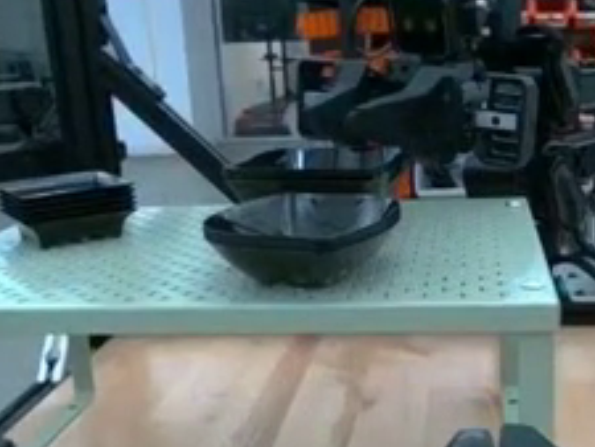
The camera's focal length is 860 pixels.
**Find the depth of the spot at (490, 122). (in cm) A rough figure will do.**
roughly 54 cm

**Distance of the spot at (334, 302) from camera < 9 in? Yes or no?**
no

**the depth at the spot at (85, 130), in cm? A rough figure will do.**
roughly 74 cm

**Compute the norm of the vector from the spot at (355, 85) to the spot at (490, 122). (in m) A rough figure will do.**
roughly 0.09 m

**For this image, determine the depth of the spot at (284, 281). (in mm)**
roughly 383 mm

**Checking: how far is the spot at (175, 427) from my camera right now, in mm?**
roughly 566 mm

